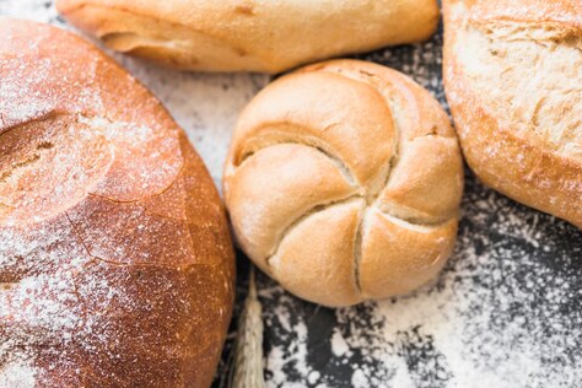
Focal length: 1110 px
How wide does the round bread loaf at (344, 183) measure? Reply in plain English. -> I'd put it at 10.0 cm.
